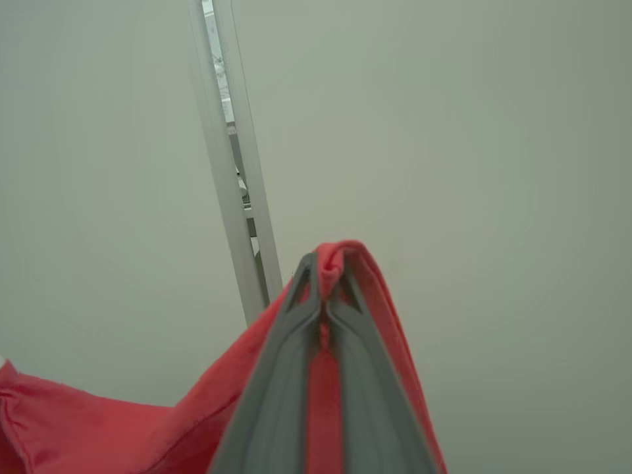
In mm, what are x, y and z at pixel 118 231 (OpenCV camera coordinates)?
(-385, -11, 631)

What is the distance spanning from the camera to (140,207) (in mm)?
609

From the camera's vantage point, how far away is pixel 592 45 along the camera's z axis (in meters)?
0.416

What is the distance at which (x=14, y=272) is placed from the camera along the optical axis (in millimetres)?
687

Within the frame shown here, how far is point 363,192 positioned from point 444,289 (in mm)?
210

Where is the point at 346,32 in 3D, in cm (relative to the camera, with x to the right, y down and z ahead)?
(4.5, -29.8, 47.1)

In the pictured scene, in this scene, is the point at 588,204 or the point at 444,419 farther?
the point at 444,419

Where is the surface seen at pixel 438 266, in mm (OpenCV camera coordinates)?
(200, 48, 533)

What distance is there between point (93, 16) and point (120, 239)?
0.396m

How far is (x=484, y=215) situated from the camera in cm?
50.1

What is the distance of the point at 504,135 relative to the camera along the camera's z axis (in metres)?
0.468

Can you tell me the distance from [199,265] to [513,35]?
2.021 feet

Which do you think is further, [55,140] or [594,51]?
[55,140]

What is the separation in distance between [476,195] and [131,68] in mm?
607

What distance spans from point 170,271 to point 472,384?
23.19 inches

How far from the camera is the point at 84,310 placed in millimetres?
697

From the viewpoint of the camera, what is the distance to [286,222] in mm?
563

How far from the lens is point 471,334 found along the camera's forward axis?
0.547 metres

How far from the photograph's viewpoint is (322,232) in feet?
1.817

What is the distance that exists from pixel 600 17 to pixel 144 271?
831mm
